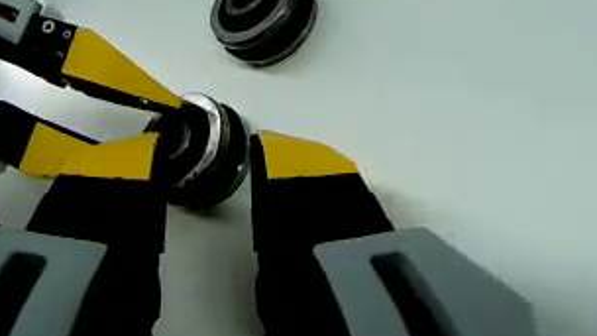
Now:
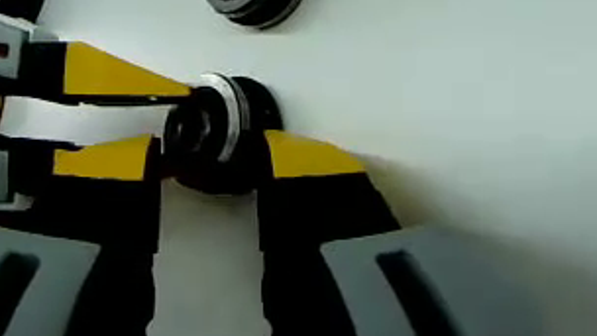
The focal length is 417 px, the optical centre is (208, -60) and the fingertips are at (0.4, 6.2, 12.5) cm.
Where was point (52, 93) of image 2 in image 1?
[47, 69]
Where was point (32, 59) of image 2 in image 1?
[37, 32]
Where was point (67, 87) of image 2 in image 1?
[66, 68]
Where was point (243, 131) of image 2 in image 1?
[221, 150]
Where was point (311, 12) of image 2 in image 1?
[305, 61]
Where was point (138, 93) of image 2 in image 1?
[132, 92]
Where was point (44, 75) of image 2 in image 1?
[45, 50]
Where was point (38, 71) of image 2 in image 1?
[40, 44]
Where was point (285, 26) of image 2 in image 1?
[278, 68]
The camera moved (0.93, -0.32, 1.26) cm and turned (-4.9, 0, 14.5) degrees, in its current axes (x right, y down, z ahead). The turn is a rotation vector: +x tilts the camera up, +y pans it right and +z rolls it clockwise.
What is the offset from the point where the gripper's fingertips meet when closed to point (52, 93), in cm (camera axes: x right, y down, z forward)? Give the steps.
Match in image 1: (47, 69)
Lens distortion: too large to triangulate
Depth by eye ≈ 13.7 cm
Right of the camera ≈ -5.7 cm
Down from the camera ≈ 5.5 cm
Offset = (right, down, depth) − fingertips = (-5.7, 5.5, 13.7) − (0.4, 6.2, 12.5) = (-6.1, -0.7, 1.2) cm
Is that point where the fingertips would close? no
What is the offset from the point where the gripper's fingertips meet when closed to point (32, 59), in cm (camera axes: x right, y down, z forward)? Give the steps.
Match in image 1: (37, 32)
Lens distortion: too large to triangulate
Depth by eye ≈ 14.4 cm
Right of the camera ≈ -6.7 cm
Down from the camera ≈ 4.5 cm
Offset = (right, down, depth) − fingertips = (-6.7, 4.5, 14.4) − (0.4, 6.2, 12.5) = (-7.1, -1.7, 1.9) cm
Is that point where the fingertips would close? no
